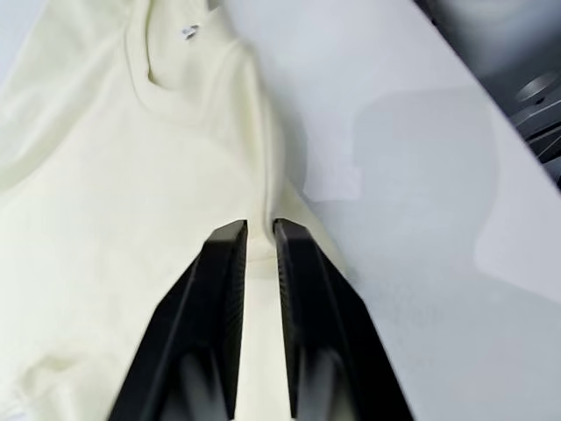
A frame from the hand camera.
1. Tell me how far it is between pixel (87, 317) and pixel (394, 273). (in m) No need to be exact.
About 0.21 metres.
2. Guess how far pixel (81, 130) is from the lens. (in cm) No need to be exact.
About 22 centimetres.
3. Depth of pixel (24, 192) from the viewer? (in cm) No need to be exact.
About 24 centimetres.
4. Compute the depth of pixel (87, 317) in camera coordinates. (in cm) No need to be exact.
About 20 centimetres.
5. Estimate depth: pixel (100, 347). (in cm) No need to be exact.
About 19 centimetres.
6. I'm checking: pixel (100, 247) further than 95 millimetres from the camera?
Yep.
